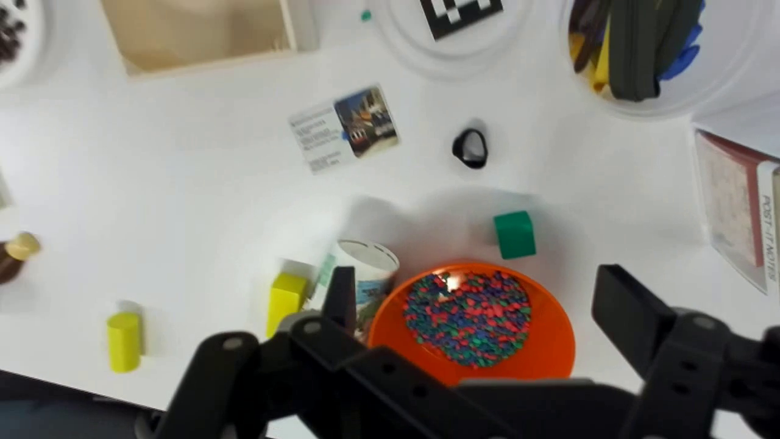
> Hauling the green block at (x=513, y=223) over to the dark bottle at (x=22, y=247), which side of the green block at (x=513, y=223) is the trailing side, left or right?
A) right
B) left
A
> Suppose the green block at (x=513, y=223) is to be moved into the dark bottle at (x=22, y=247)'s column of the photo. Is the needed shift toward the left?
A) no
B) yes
B
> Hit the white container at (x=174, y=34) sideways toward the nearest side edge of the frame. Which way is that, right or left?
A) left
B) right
A
